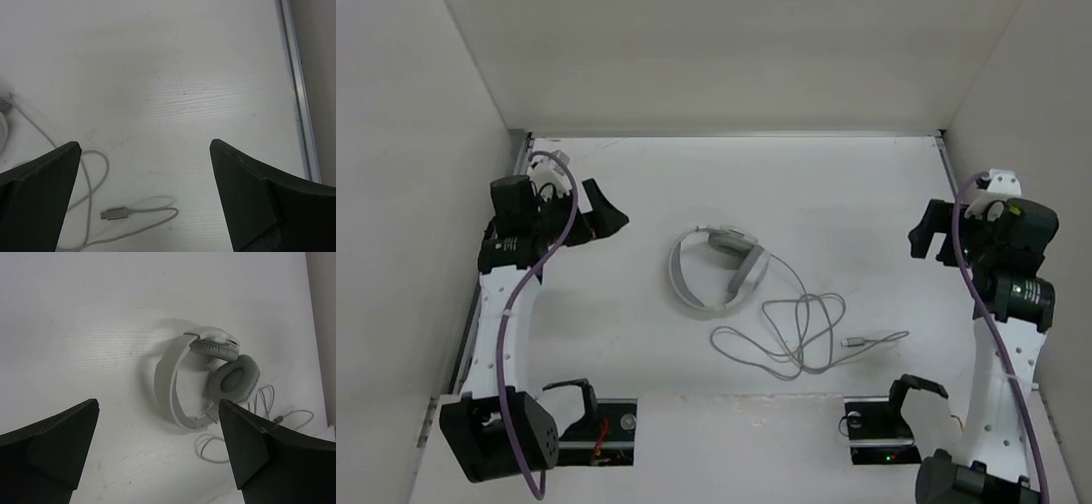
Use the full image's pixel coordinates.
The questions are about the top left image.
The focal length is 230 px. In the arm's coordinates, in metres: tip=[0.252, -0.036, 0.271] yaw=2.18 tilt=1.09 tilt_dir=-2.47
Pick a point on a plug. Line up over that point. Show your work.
Plug: at (115, 213)
Where the gripper would land: (168, 157)
Error right in the picture ≈ -0.090 m
Error up in the picture ≈ -0.093 m
Picture right, in the arm's axes = (cos(yaw), sin(yaw)) = (cos(2.18), sin(2.18)) = (-0.572, 0.820)
Picture up, in the arm's axes = (-sin(yaw), cos(yaw)) = (-0.820, -0.572)
Move = error right * picture right + error up * picture up = -0.090 * (-0.572, 0.820) + (-0.093) * (-0.820, -0.572) = (0.128, -0.021) m
New position = tip + move = (0.252, -0.036) + (0.128, -0.021) = (0.380, -0.057) m
Distance to move = sqrt(0.128^2 + (-0.021)^2) = 0.130 m
Lined up already (within 0.02 m)? 0.130 >= 0.02, so no
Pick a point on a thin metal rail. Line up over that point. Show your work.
Thin metal rail: at (292, 79)
Where the gripper would land: (168, 157)
Error right in the picture ≈ 0.220 m
Error up in the picture ≈ 0.130 m
Picture right, in the arm's axes = (cos(yaw), sin(yaw)) = (cos(2.18), sin(2.18)) = (-0.572, 0.820)
Picture up, in the arm's axes = (-sin(yaw), cos(yaw)) = (-0.820, -0.572)
Move = error right * picture right + error up * picture up = 0.220 * (-0.572, 0.820) + 0.130 * (-0.820, -0.572) = (-0.232, 0.106) m
New position = tip + move = (0.252, -0.036) + (-0.232, 0.106) = (0.020, 0.070) m
Distance to move = sqrt((-0.232)^2 + 0.106^2) = 0.255 m
Lined up already (within 0.02 m)? 0.255 >= 0.02, so no
